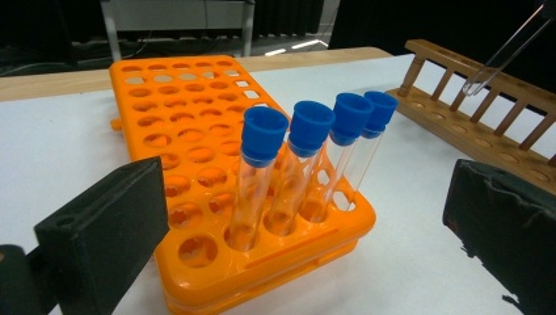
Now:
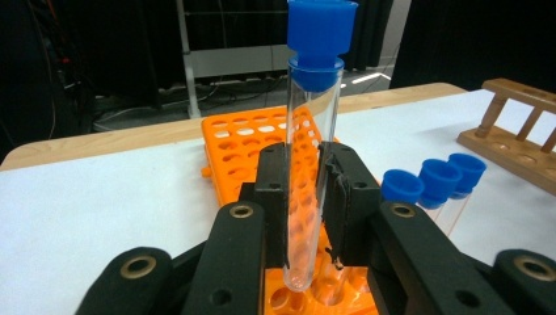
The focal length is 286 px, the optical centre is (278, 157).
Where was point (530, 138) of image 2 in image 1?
[441, 98]
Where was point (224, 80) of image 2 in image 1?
[154, 37]
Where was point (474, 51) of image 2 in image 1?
[402, 22]
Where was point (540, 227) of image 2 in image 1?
[443, 174]
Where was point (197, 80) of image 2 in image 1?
[121, 34]
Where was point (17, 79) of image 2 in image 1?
out of view
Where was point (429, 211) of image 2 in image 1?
[341, 148]
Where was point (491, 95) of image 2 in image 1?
[412, 56]
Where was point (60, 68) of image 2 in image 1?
out of view
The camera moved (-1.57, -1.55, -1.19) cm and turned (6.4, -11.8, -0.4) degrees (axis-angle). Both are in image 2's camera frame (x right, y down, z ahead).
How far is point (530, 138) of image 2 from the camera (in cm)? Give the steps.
Same point in image 1: (441, 98)
Lens distortion: small
With the camera's turn undone = (441, 98) rotated by (-6.4, 11.8, 0.4) degrees = (527, 126)
Parallax in y = 126 − 138 = -12 px
Pixels from centre = 126 − 157 = -31 px
Depth = (focal length × move down − pixels from centre × move ahead) / parallax = (286 × (-1.55) − (-31) × (-1.19)) / (-12) = (-443.3 − 36.89) / (-12) = -480.19 / (-12) = 40.0 cm
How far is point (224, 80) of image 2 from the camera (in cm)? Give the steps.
Same point in image 1: (154, 37)
Lens distortion: small
With the camera's turn undone = (154, 37) rotated by (-6.4, 11.8, 0.4) degrees = (223, 79)
Parallax in x = 223 − 224 = -1 px, too small to triangulate
Estimated depth ≈ 218.7 cm
